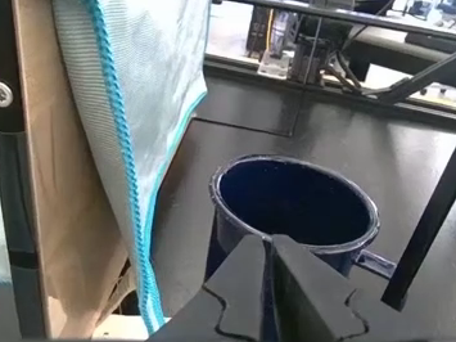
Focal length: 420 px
<question>If this photo were printed on thin paper and viewed from the back against a light, which side would the wooden board seen at (82, 251) be on, left or right?</question>
<answer>right</answer>
<question>The wooden board seen at (82, 251) would fall on which page of a book spread, left or right, if the image is printed mirrored?</question>
<answer>right</answer>
